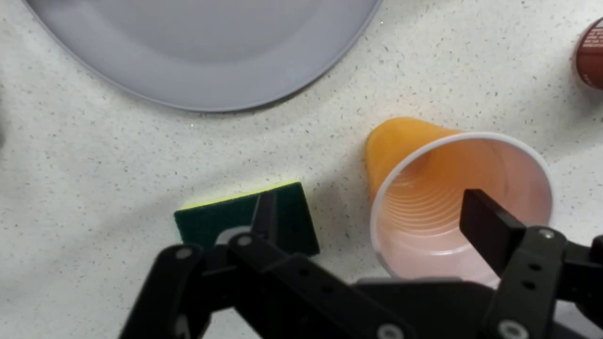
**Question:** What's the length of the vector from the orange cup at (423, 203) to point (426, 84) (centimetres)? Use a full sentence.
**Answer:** The real-world distance between the orange cup at (423, 203) and point (426, 84) is approximately 9.0 cm.

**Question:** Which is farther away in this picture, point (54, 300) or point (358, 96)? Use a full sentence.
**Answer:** Between point (358, 96) and point (54, 300), the one that lies farther from the camera is point (54, 300).

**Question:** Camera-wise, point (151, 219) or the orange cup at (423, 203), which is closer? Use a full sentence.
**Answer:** Weighing point (151, 219) against the orange cup at (423, 203) for camera distance, the nearer is the orange cup at (423, 203).

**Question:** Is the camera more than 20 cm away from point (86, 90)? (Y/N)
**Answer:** Y.

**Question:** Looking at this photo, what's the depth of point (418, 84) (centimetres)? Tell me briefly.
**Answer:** The distance between the lens and point (418, 84) is 26.2 cm.

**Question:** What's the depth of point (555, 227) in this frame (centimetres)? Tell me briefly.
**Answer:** Looking through the camera, point (555, 227) is about 30.2 cm away.

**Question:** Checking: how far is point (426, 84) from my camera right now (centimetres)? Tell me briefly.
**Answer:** Point (426, 84) appears at a camera distance of 26.2 cm.

